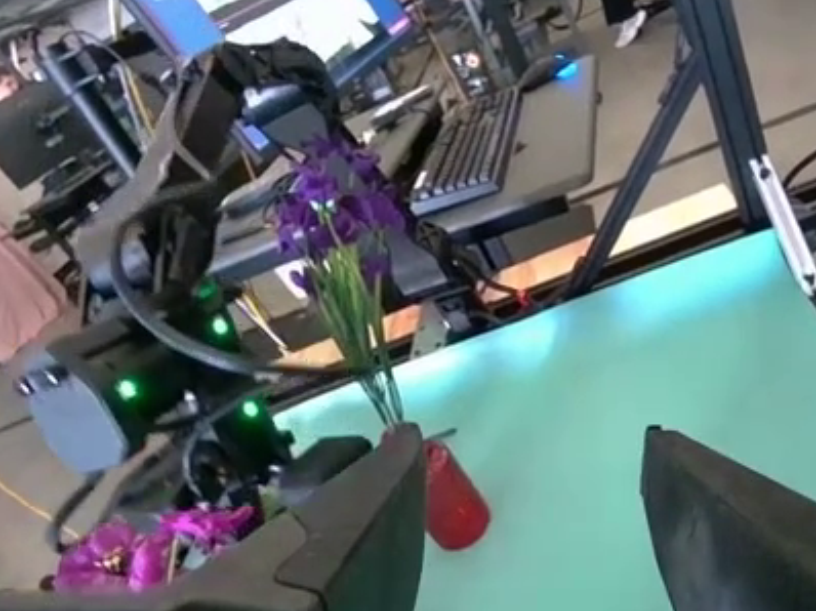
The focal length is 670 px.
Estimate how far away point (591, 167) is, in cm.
97.0
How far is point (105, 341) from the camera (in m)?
0.367
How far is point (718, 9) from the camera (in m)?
0.604
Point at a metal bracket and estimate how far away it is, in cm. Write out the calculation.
Pixel: (773, 193)
Edge pixels: (758, 160), (814, 292)
Size in pixels = √((814 - 758)² + (292 - 160)²) = 143 px
Real size ≈ 14.6 cm
Depth = focal length × real size / size in pixels = 670 × 14.6 / 143 = 68.4 cm
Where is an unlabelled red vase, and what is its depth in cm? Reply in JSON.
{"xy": [456, 501], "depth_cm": 57.5}
